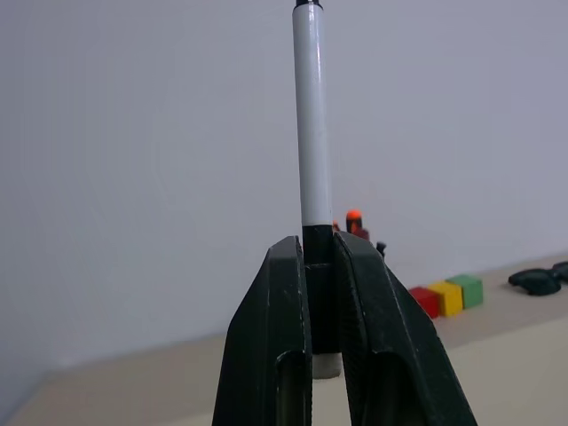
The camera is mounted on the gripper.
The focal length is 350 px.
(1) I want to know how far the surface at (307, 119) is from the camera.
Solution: 0.096 metres
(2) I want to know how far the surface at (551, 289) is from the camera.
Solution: 0.549 metres
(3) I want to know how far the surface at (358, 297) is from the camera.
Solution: 0.068 metres
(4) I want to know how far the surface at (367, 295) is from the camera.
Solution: 0.067 metres
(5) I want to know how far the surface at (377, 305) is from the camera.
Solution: 0.065 metres
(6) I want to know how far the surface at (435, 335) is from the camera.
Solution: 0.062 metres
